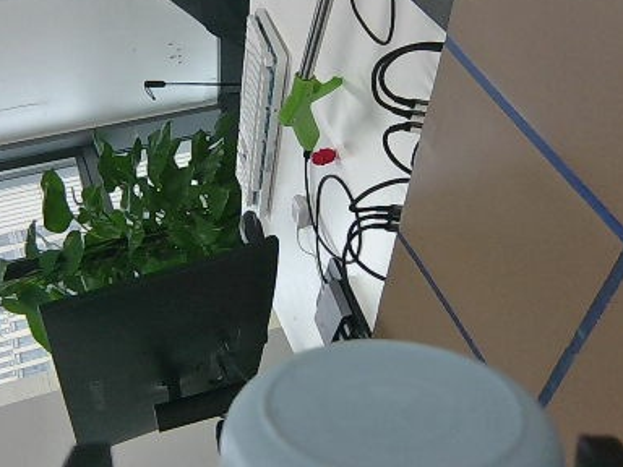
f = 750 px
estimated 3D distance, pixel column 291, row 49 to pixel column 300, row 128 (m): 0.23
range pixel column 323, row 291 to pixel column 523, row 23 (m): 0.75
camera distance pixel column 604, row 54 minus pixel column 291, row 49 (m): -0.72
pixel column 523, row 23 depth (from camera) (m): 0.52
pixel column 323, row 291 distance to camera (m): 1.23
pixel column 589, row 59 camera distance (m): 0.47
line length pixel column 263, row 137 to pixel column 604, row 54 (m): 0.92
